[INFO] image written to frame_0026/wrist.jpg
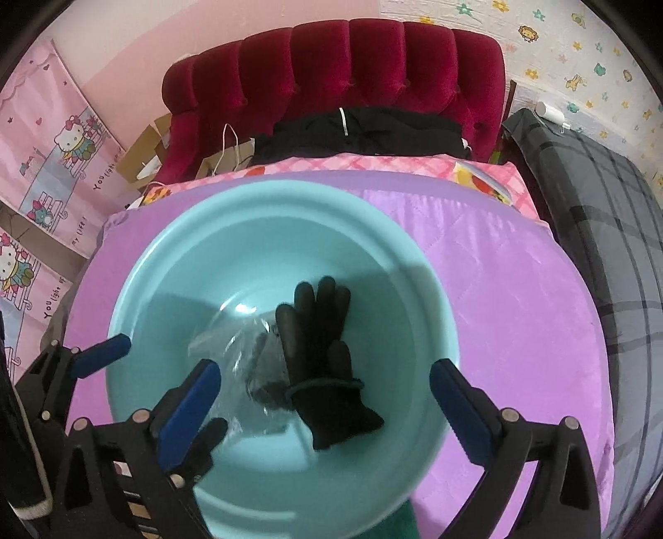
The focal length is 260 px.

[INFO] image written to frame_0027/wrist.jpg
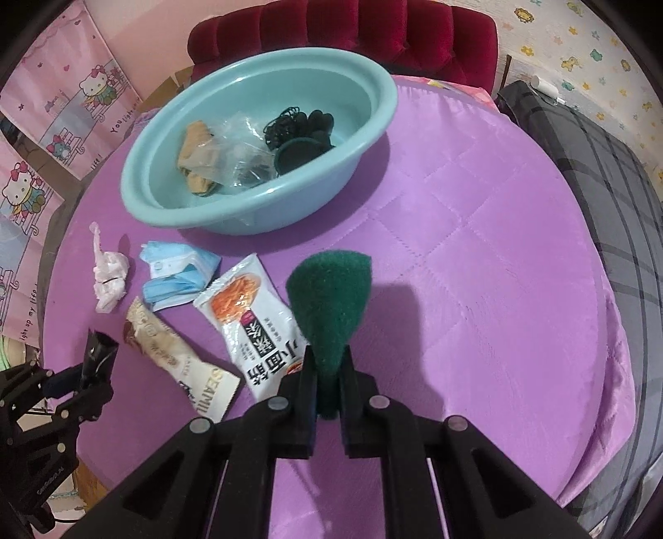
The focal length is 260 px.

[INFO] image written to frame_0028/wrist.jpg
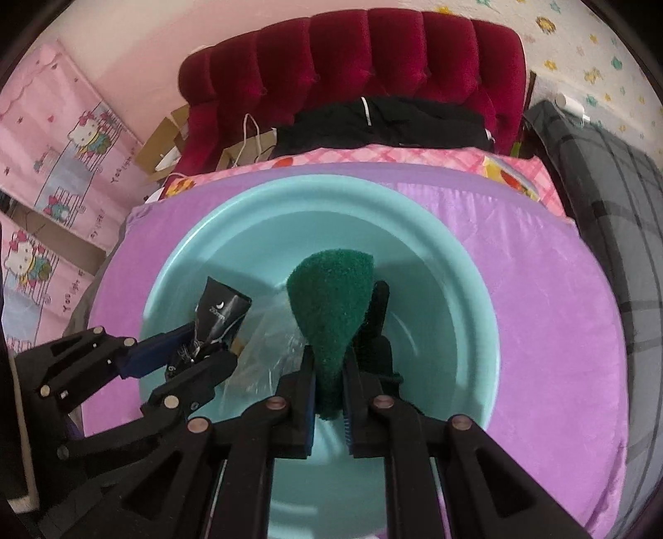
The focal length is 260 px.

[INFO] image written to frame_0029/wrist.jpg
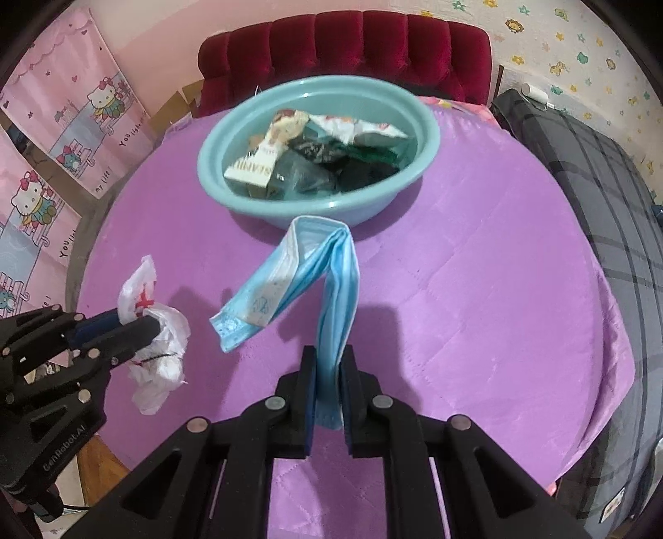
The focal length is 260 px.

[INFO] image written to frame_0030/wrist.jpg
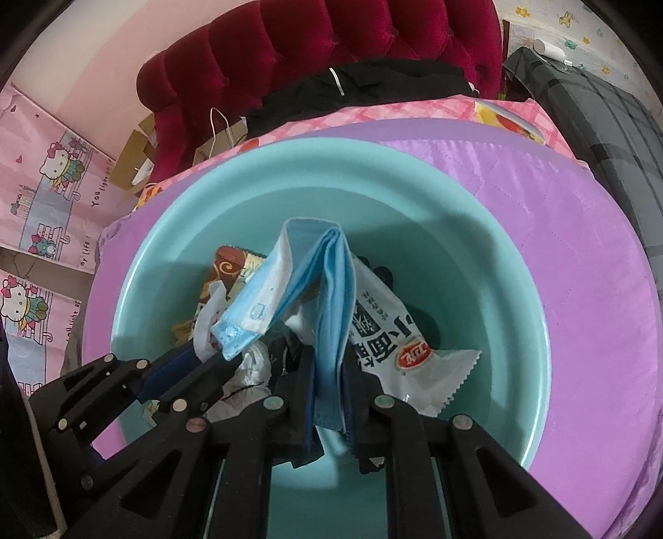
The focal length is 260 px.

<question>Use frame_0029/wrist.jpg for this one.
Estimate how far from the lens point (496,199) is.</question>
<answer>It's 26.3 centimetres away.</answer>
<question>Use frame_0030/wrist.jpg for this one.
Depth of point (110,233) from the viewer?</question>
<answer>Close to 30.1 centimetres.</answer>
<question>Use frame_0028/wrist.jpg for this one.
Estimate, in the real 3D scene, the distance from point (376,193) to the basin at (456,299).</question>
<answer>approx 9.1 centimetres</answer>
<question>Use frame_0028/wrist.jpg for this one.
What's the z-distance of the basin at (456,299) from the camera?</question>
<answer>The camera is 14.8 centimetres from the basin at (456,299).</answer>
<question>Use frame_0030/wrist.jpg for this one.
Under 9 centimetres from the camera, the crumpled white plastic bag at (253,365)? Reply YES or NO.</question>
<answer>NO</answer>
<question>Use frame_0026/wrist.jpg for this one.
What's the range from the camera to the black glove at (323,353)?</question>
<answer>Estimated at 19.4 centimetres.</answer>
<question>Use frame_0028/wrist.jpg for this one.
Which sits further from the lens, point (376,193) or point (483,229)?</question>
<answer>Point (483,229).</answer>
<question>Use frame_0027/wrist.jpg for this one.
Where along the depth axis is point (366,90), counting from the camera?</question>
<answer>Maybe 18.5 centimetres.</answer>
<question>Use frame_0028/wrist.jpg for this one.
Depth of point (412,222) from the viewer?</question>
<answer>Point (412,222) sits about 16.3 centimetres away.</answer>
